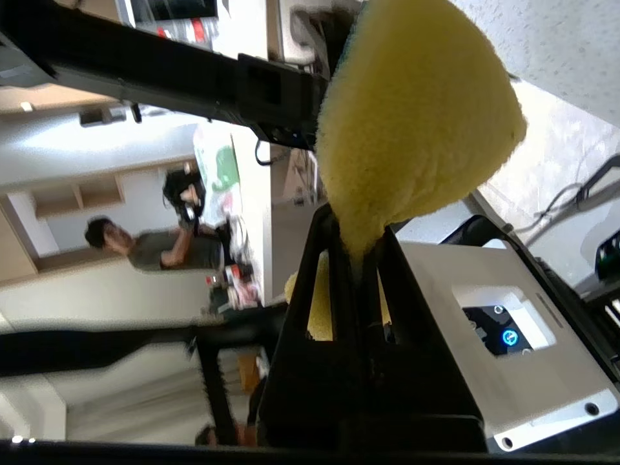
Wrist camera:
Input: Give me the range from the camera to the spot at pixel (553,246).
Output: ~108.1 centimetres
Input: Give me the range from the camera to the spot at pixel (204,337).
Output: ~25.2 centimetres
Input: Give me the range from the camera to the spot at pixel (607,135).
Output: ~113.9 centimetres
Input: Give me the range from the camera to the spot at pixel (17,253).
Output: ~318.8 centimetres
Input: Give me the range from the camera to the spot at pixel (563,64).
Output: ~33.2 centimetres
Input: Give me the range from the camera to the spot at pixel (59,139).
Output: ~298.7 centimetres
